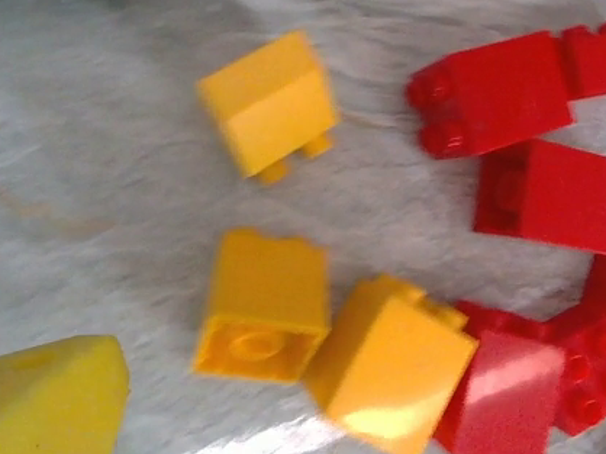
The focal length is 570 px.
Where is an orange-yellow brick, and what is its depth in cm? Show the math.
Pixel: (387, 364)
Edges: (352, 434), (427, 298)
Size in the image = sqrt((427 - 352)^2 + (434 - 298)^2) = 155 px
Real size: about 4.3 cm
Distance = focal length * real size / size in the image = 570 * 4.3 / 155 = 15.8 cm
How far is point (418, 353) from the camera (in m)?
0.160
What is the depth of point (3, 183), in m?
0.159
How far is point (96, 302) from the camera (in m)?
0.164
